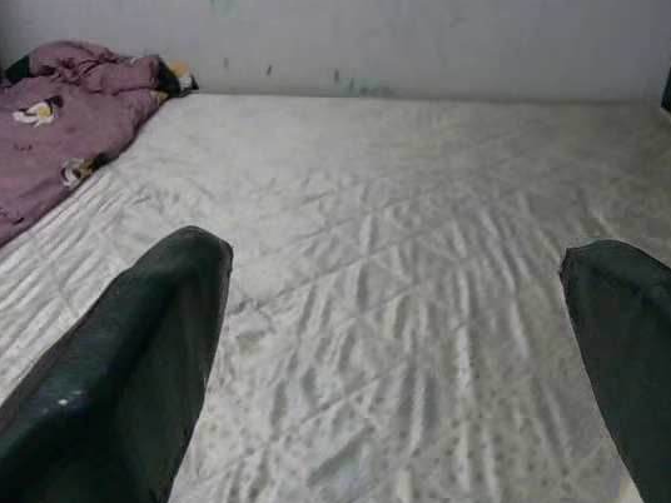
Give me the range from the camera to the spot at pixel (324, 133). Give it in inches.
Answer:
Maybe 43.8in.
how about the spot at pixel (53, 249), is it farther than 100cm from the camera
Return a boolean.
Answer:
false
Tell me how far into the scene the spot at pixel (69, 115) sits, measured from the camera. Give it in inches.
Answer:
Close to 45.3in.
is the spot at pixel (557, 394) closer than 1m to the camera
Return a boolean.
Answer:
true
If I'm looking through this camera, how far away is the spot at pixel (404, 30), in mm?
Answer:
I'd estimate 1222mm.
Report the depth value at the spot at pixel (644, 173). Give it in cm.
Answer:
That's 92.4cm.
